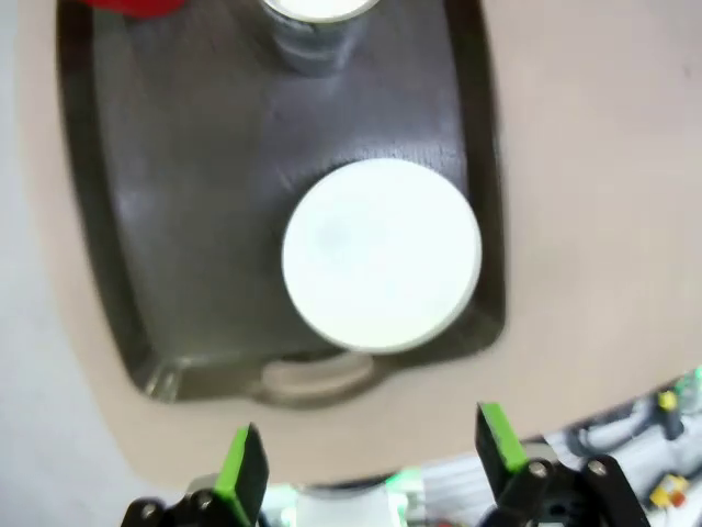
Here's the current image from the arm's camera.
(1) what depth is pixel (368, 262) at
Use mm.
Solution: 222
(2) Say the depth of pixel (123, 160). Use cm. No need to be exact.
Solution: 24
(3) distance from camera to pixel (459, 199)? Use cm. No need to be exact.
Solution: 21
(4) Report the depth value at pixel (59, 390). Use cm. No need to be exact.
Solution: 36
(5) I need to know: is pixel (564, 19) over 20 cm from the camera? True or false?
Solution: true
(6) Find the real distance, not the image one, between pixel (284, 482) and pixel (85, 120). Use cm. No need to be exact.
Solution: 35
